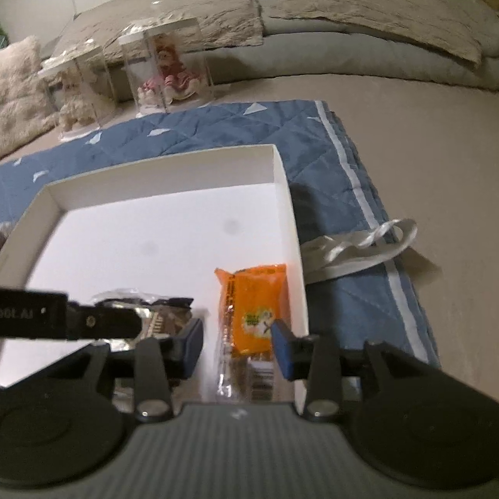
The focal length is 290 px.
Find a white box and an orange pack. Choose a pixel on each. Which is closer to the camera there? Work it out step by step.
White box: at (151, 226), depth ~ 30.9 cm
Orange pack: at (252, 299), depth ~ 19.7 cm
Comparison: 19.7 < 30.9
Answer: orange pack
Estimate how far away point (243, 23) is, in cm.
59.3
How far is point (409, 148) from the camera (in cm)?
37.5
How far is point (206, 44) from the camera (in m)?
0.631
